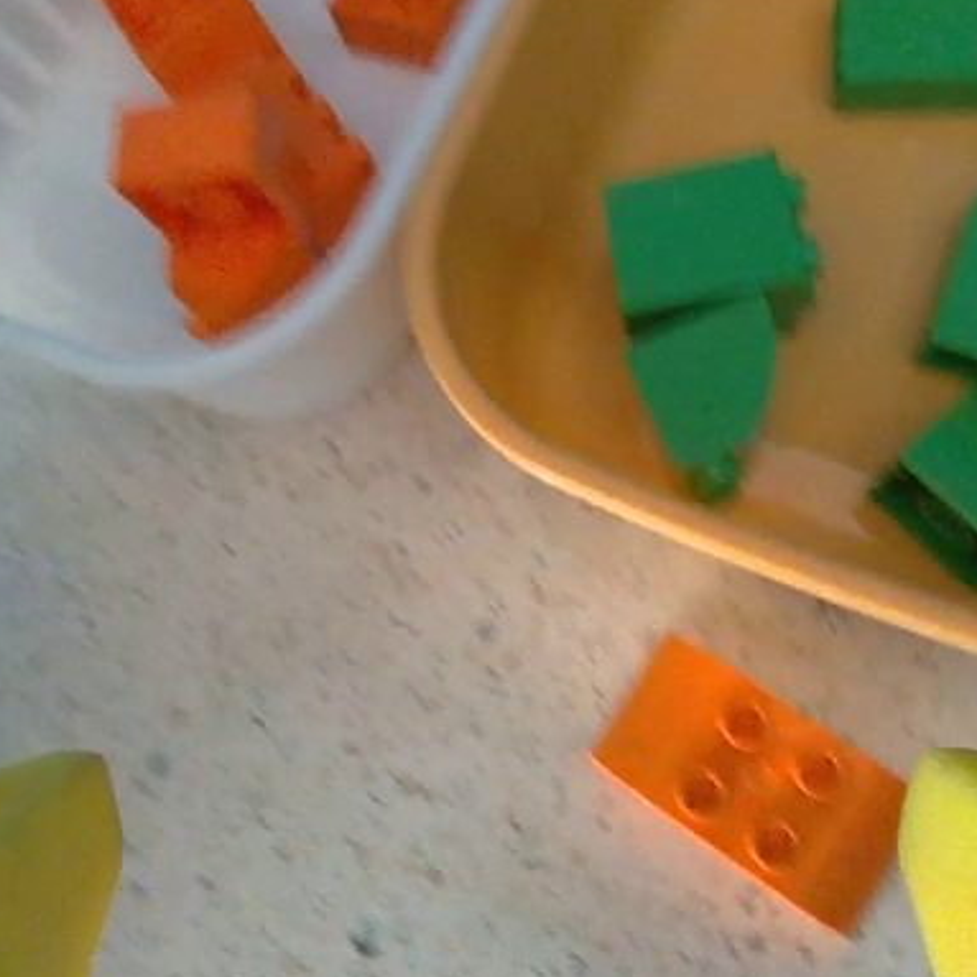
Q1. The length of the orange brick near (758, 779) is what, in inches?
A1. Around 2.3 in long.

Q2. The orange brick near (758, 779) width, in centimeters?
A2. The orange brick near (758, 779): about 3.1 cm.

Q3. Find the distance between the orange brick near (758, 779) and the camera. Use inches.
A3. Somewhere near 7.6 in.

